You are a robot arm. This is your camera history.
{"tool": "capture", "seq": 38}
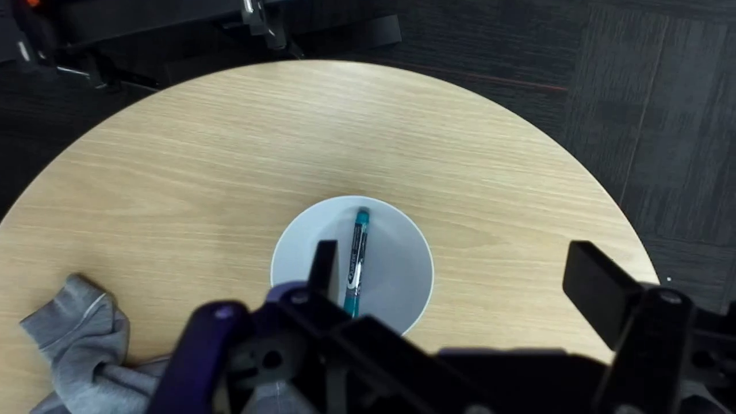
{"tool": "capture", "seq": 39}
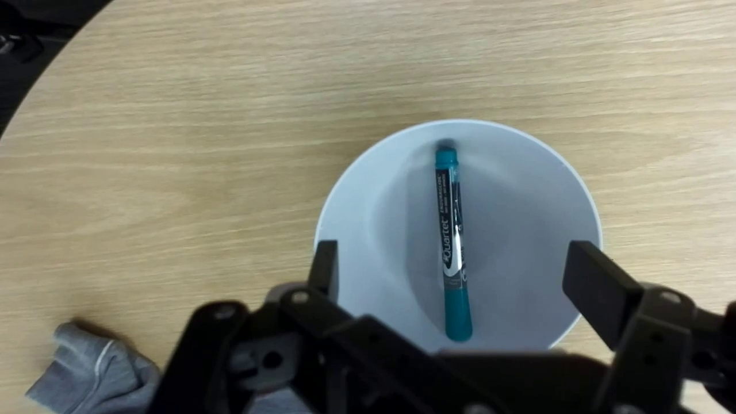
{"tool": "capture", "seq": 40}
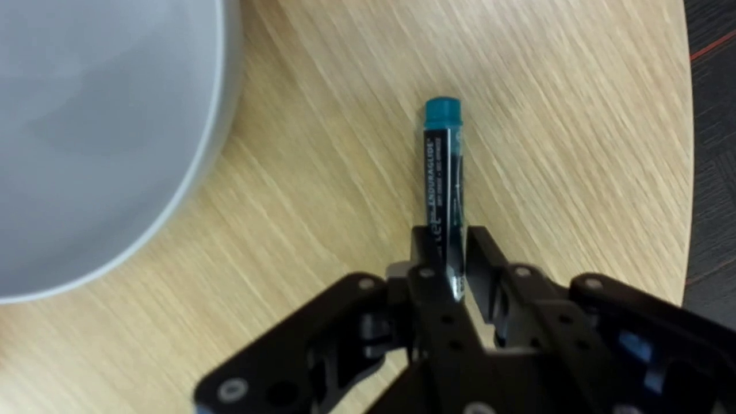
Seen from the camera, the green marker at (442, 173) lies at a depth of seventeen centimetres.
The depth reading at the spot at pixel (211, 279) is twenty centimetres.
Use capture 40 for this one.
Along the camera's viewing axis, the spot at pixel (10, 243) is fifteen centimetres out.
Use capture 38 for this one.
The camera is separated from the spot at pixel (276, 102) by forty-seven centimetres.
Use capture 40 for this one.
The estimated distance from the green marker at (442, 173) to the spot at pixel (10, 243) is sixteen centimetres.
